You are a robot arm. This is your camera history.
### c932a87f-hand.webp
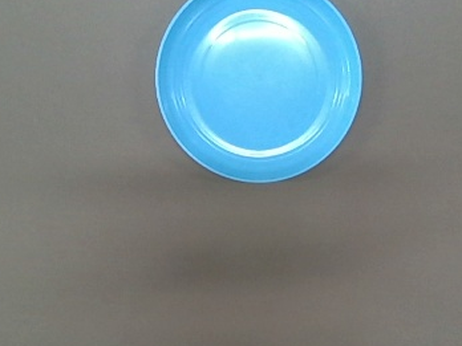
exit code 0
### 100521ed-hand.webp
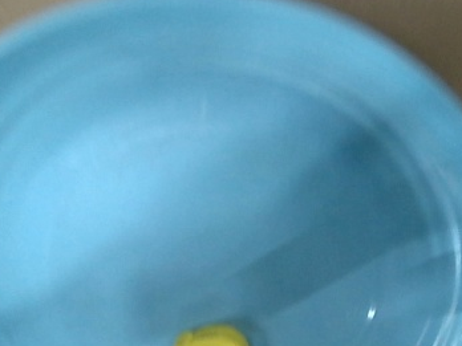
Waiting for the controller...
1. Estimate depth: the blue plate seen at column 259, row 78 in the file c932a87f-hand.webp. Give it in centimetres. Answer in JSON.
{"value_cm": 51.4}
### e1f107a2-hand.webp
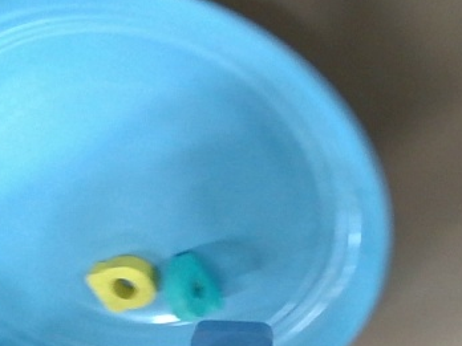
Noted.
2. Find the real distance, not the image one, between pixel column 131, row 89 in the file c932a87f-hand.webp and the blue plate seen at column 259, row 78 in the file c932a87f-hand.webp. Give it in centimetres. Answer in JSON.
{"value_cm": 12.9}
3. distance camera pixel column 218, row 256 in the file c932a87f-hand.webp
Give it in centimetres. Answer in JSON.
{"value_cm": 55.8}
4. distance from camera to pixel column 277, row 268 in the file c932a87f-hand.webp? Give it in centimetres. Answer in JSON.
{"value_cm": 55.9}
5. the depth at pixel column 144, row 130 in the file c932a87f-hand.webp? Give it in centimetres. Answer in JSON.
{"value_cm": 53.3}
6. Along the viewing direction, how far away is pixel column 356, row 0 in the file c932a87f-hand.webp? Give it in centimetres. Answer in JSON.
{"value_cm": 49.8}
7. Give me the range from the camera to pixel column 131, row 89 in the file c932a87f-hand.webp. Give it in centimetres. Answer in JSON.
{"value_cm": 52.5}
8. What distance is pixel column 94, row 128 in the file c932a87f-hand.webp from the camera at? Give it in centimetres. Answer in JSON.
{"value_cm": 53.5}
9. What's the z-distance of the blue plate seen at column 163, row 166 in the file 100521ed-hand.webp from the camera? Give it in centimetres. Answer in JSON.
{"value_cm": 16.1}
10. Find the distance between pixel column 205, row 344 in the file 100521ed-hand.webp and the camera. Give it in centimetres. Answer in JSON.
{"value_cm": 17.6}
